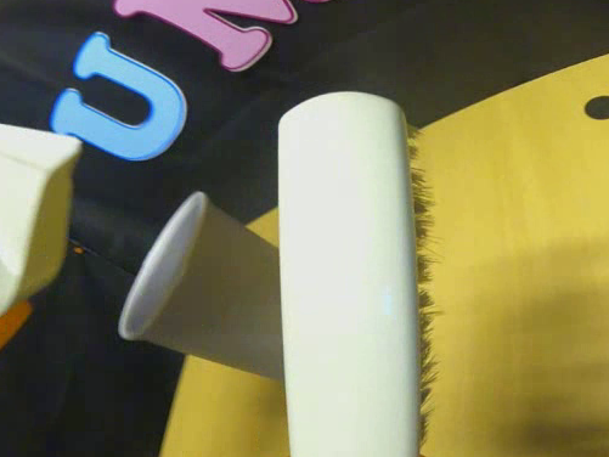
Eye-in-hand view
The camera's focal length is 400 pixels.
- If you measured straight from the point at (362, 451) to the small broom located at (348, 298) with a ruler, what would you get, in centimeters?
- 4.4cm.
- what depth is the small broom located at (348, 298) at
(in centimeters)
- 8.9cm.
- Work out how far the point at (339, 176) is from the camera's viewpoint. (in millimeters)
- 95mm.
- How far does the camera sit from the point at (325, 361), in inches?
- 3.4in.
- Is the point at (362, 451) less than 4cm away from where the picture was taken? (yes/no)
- No.
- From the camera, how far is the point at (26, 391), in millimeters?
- 699mm.
